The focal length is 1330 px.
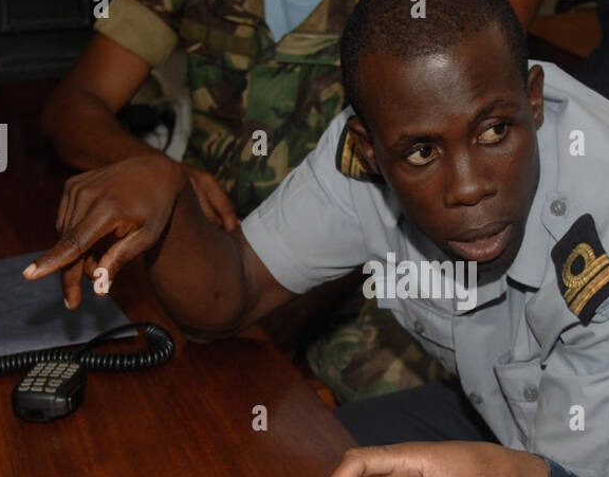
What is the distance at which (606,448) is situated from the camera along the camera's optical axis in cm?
140

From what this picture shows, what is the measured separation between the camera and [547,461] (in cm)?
118

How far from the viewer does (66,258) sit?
1.41 metres

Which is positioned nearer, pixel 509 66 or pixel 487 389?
pixel 509 66

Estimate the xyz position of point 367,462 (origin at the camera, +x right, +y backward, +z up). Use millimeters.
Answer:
(53, -1122, -191)

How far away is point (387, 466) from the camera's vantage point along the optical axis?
3.69 feet

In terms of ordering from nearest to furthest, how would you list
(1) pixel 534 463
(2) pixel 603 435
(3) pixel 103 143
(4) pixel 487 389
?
(1) pixel 534 463, (2) pixel 603 435, (4) pixel 487 389, (3) pixel 103 143

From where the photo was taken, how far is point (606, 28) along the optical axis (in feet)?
8.77

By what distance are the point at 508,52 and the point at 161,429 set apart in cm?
54

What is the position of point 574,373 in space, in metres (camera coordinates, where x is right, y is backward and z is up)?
(0.29, -1.42, -0.15)

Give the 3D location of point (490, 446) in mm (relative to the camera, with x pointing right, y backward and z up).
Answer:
(163, -1151, -183)

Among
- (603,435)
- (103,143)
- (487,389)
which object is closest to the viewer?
(603,435)

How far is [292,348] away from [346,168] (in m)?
0.70

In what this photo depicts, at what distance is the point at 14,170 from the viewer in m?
2.10

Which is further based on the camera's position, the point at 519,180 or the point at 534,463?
the point at 519,180

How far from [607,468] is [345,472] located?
1.38ft

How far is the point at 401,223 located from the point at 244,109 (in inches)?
28.3

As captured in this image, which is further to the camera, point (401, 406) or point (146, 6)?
point (146, 6)

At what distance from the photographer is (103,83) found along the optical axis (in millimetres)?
2223

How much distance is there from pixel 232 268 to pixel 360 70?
0.32 meters

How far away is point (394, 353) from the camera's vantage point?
7.21 feet

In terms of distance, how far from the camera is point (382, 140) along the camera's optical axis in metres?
1.45

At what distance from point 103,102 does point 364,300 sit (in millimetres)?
531
